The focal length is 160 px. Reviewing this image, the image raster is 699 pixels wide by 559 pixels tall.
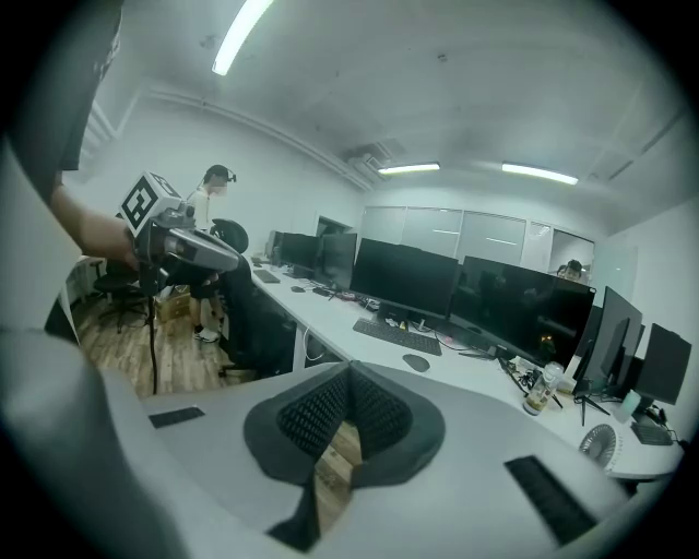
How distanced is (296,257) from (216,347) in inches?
48.37

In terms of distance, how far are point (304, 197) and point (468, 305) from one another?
134.04 inches

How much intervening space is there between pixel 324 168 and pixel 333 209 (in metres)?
0.95

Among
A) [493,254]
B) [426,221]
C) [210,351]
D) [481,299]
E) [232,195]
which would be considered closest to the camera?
[481,299]

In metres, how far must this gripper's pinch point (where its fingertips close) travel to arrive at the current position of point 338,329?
0.65

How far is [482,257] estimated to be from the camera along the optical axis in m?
2.52

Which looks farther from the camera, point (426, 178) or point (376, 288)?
point (426, 178)

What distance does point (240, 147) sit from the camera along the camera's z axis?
2.05 m

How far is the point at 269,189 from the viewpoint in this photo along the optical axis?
8.592 ft

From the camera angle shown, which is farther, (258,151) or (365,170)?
(365,170)

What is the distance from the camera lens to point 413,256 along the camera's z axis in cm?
84.8

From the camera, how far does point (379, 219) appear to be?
392.4cm

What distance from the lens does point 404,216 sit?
3530mm

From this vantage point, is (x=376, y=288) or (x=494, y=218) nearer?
(x=376, y=288)

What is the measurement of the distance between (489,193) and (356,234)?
327.8 cm

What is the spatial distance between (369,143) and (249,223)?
2974mm

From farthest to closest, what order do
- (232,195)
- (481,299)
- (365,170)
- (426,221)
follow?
(365,170) → (426,221) → (232,195) → (481,299)

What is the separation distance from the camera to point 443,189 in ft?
9.72

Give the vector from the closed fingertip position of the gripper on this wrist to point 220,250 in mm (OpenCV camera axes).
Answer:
(-162, -91, 74)

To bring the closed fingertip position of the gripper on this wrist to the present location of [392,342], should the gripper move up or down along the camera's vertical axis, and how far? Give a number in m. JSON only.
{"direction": "down", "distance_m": 0.227}

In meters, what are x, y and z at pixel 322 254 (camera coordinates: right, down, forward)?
(-0.250, -0.228, 1.487)

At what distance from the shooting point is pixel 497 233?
2331mm

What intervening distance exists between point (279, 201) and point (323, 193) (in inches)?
42.56

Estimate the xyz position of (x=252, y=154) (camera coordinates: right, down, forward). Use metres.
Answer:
(-1.704, -2.201, 2.229)

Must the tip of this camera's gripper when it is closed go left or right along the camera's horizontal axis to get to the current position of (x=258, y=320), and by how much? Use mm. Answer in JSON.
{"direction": "left", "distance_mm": 484}

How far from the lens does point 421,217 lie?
3303mm

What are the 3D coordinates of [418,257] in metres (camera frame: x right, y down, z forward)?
(0.368, -0.121, 0.840)
